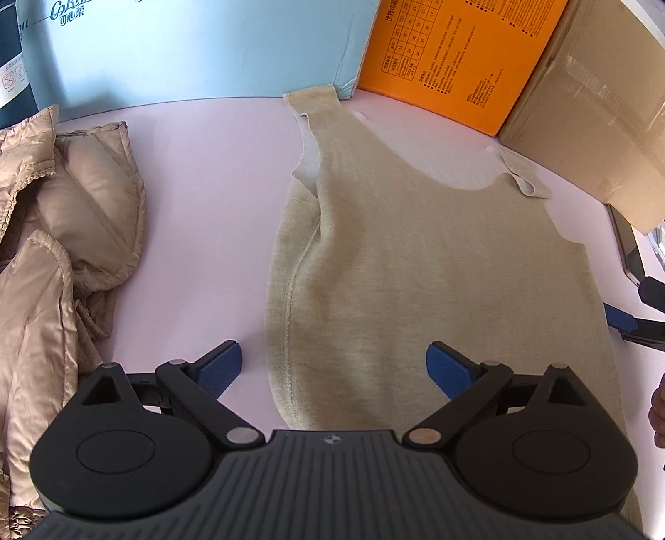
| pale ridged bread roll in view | No |
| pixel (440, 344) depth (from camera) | 14 centimeters |
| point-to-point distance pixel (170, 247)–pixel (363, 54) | 26 centimeters |
